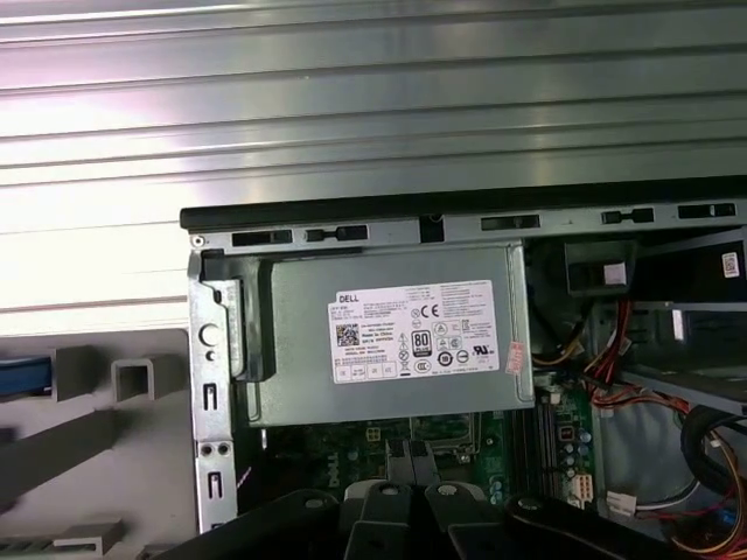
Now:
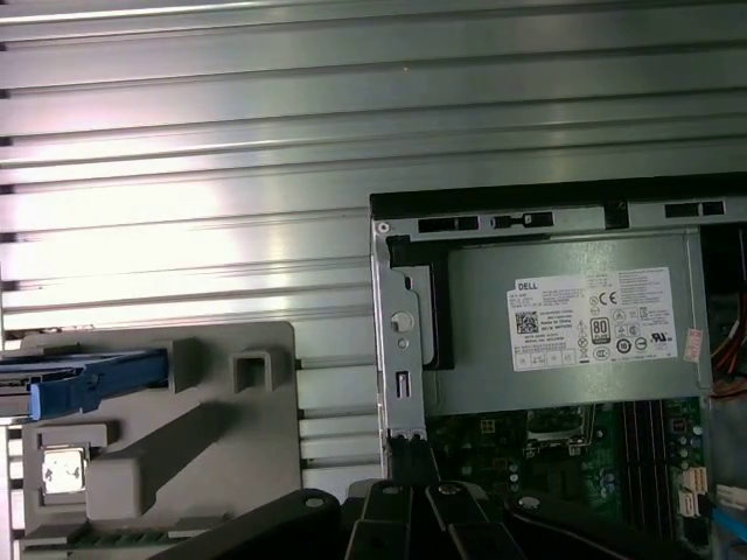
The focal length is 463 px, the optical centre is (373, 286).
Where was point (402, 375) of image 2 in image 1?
[209, 387]
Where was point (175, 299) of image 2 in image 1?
[73, 306]
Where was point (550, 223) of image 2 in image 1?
[364, 236]
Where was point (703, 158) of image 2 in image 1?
[600, 166]
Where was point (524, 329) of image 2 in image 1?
[345, 342]
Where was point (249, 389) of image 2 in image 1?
[139, 396]
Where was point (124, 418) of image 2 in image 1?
[17, 425]
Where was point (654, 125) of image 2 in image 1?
[552, 133]
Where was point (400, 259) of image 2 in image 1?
[212, 273]
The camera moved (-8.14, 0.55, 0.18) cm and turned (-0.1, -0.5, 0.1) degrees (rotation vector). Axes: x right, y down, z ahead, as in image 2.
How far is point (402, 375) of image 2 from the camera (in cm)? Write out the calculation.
Match in image 1: (209, 387)
Lens distortion: small
Without the rotation = (209, 387) rotated by (0.1, 0.5, -0.1) degrees = (214, 386)
Shift in x = 214 - 402 = -188 px
Pixels from centre = 214 - 373 = -159 px
Depth = (focal length * move right - pixels from centre * move ahead) / shift = (463 * (-8.14) - (-159) * 0.18) / (-188) = (-3768.82 - (-28.62)) / (-188) = -3740.2 / (-188) = 19.9 cm
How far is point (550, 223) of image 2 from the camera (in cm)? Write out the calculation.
Match in image 1: (364, 236)
Lens distortion: small
Without the rotation = (364, 236) rotated by (0.1, 0.5, -0.1) degrees = (368, 235)
Shift in x = 368 - 550 = -182 px
Pixels from centre = 368 - 373 = -5 px
Depth = (focal length * move right - pixels from centre * move ahead) / shift = (463 * (-8.14) - (-5) * 0.18) / (-182) = (-3768.82 - (-0.9)) / (-182) = -3767.92 / (-182) = 20.7 cm
